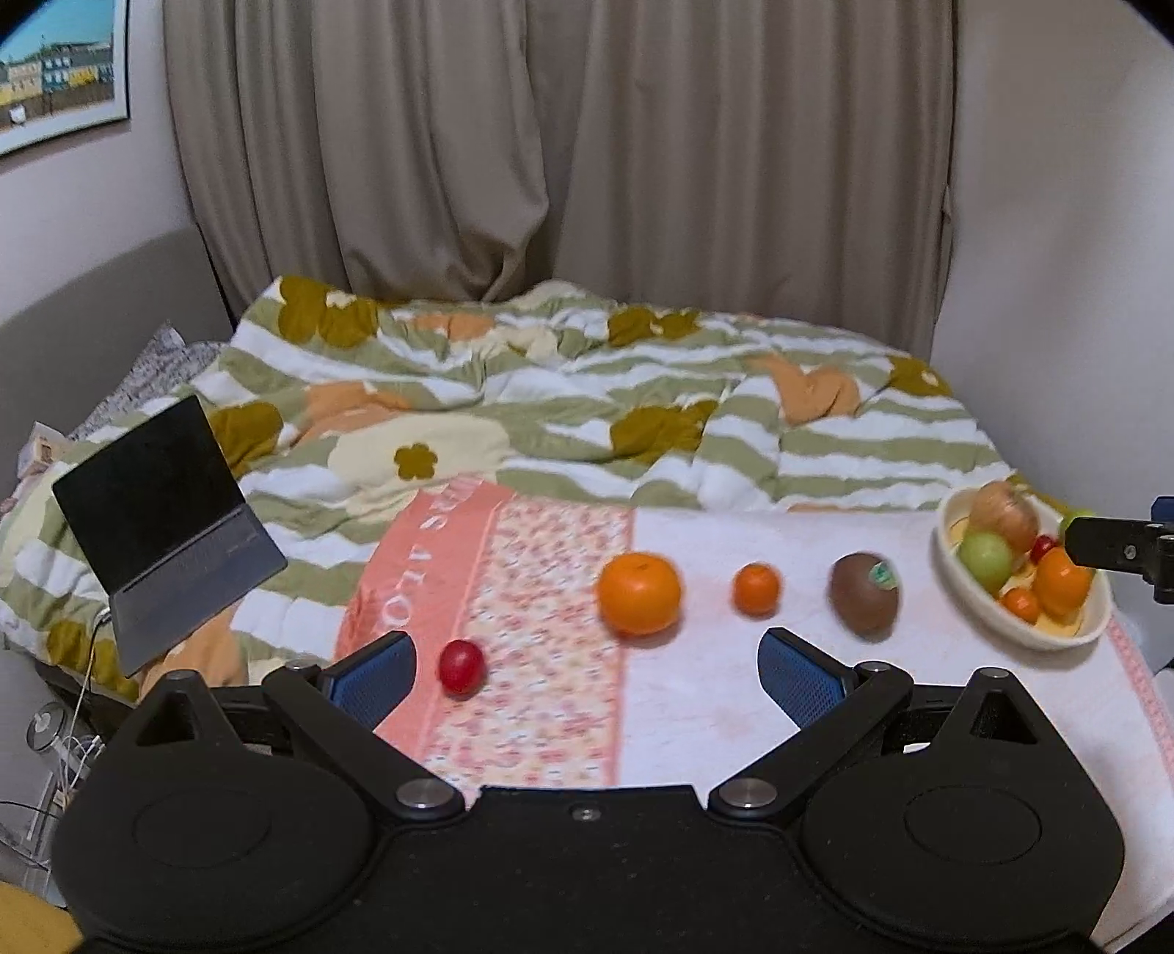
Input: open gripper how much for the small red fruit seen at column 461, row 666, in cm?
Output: It measures about 3 cm.
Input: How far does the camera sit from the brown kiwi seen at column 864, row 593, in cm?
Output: 34 cm, roughly.
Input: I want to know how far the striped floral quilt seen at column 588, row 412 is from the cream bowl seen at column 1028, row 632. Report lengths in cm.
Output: Approximately 73 cm.
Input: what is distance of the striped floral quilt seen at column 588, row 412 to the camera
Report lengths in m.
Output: The depth is 0.91 m.
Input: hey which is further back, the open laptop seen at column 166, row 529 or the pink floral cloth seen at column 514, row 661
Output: The open laptop is further.
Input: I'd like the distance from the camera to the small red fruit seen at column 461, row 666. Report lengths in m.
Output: The small red fruit seen at column 461, row 666 sits about 0.31 m away.
